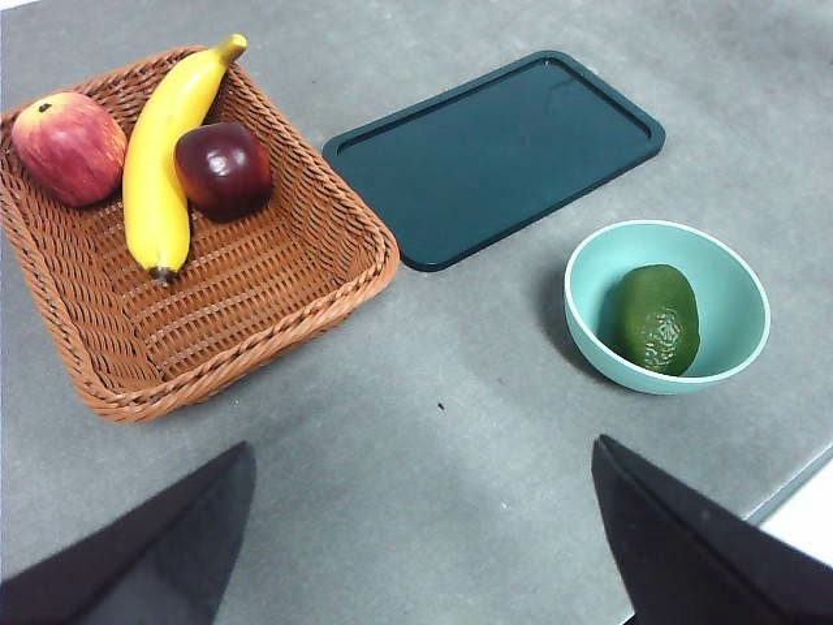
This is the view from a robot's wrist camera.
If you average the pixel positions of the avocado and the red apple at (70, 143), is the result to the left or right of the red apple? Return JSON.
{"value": "right"}
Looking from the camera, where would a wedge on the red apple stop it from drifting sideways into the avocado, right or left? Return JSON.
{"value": "right"}
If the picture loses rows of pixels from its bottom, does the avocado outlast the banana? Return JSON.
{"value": "no"}
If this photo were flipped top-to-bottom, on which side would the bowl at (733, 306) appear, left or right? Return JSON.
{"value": "right"}
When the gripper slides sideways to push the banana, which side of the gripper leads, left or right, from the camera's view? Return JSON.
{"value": "left"}
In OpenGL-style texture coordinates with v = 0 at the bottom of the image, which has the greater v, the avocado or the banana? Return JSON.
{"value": "the banana"}
